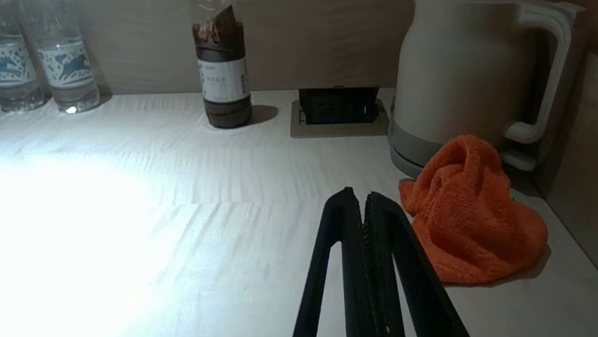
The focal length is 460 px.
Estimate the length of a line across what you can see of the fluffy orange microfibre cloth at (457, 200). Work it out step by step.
Actual span ≈ 12.5 cm
Edge pixels: (430, 159), (508, 276)
Apparent span = √((508 − 430)² + (276 − 159)²) = 141 px
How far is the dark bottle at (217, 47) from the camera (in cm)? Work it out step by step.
Actual span ≈ 6.1 cm
Edge pixels: (196, 50), (244, 45)
Apparent span = √((244 − 196)² + (50 − 45)²) = 48 px
Depth = focal length × actual span / apparent span = 460 × 6.1 / 48 = 58.5 cm
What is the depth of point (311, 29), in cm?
68.0
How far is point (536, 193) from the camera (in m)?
0.482
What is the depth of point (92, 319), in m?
0.358
